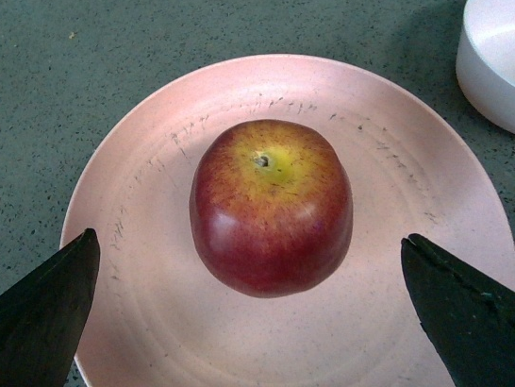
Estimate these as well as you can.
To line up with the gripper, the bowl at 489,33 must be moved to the left in this image.
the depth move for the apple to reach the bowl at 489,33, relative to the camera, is farther
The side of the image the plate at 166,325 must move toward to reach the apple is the right.
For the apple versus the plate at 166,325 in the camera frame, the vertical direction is up.
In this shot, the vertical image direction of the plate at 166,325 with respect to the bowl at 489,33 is down.
